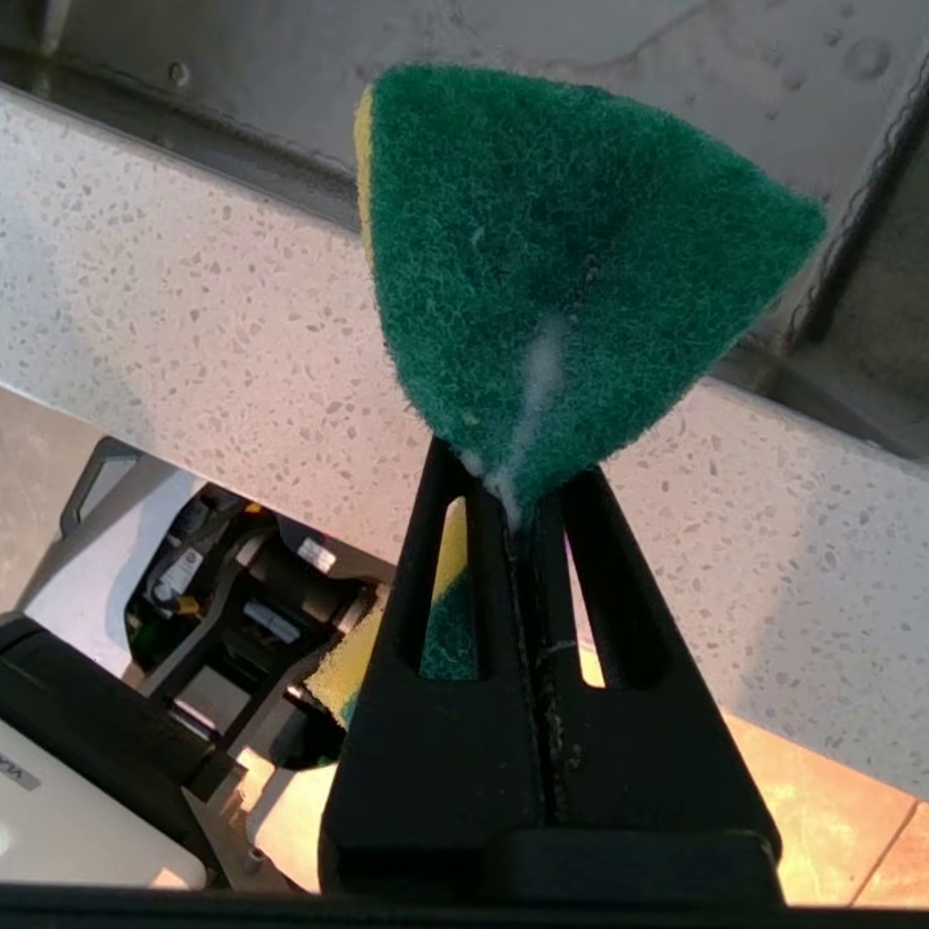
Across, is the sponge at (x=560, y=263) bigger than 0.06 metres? no
